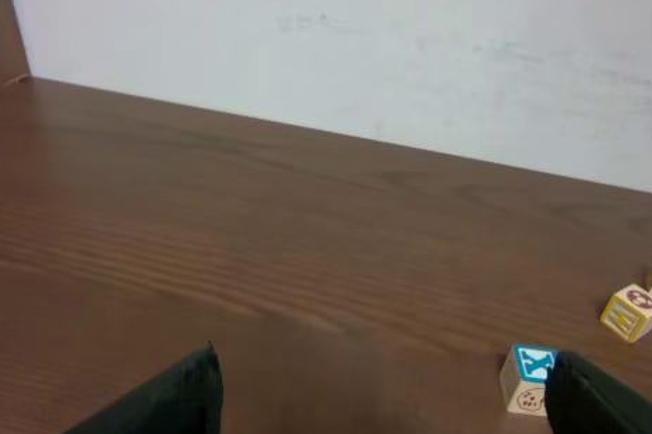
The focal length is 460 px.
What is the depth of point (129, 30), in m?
0.581
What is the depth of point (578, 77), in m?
0.539
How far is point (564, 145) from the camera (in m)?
0.583
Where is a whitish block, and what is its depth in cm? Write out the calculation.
Location: (529, 363)
Edges: (519, 412), (532, 346)
Size in pixels = √((532 − 519)² + (412 − 346)²) = 67 px
Physical size ≈ 4.1 cm
Distance = focal length × physical size / size in pixels = 460 × 4.1 / 67 = 28.1 cm
